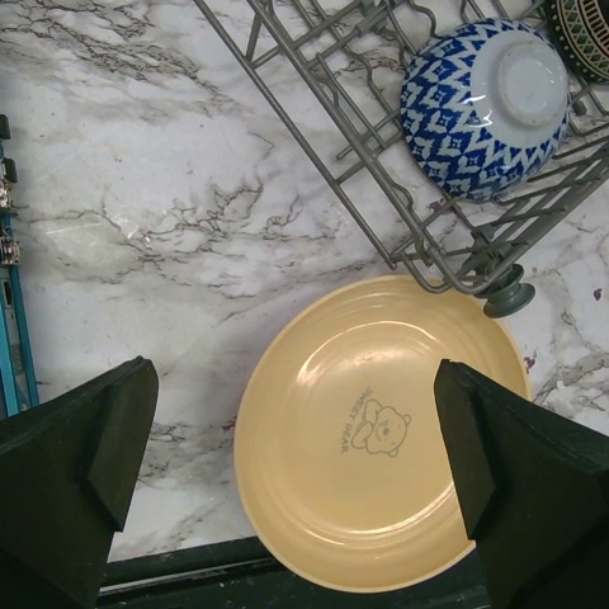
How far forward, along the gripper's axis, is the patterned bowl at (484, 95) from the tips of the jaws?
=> Approximately 0.200 meters.
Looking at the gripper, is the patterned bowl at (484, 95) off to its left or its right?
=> Right!
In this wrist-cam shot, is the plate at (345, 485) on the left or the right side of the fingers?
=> Right, that's it.
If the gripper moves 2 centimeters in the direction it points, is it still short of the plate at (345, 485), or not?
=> Yes.
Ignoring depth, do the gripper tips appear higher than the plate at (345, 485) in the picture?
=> Yes.
